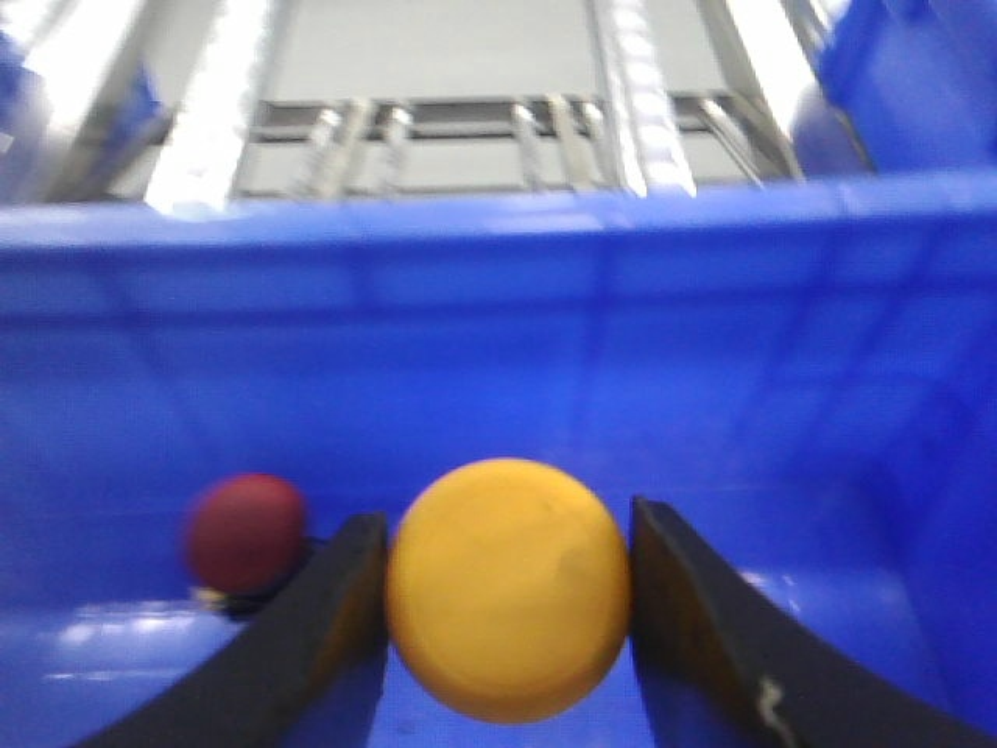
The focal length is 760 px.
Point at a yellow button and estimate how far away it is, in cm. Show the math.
Pixel: (507, 588)
Opposite edges: (387, 590), (628, 590)
Size in the image = 628 - 387 = 241 px
Actual size ~ 3.4 cm
Distance from the camera = focal length * actual size / size in the image = 760 * 3.4 / 241 = 10.7 cm
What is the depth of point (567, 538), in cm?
10.8
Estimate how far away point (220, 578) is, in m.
0.230
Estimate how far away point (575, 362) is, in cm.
24.0
